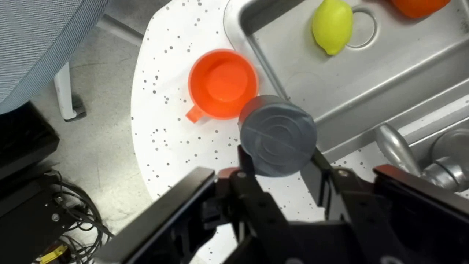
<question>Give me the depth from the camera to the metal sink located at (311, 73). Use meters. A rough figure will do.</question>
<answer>Approximately 0.31 m.</answer>
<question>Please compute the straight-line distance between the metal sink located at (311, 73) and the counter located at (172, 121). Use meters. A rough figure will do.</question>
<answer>It's about 0.17 m.</answer>
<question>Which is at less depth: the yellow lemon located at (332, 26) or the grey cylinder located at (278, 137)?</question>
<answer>The grey cylinder sits closer.</answer>
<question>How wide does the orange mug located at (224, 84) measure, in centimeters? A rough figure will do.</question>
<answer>Around 6 cm, I'd say.</answer>
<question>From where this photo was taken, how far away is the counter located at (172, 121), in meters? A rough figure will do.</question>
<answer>Somewhere near 0.27 m.</answer>
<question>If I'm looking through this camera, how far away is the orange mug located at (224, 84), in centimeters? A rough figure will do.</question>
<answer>Roughly 25 cm from the viewpoint.</answer>
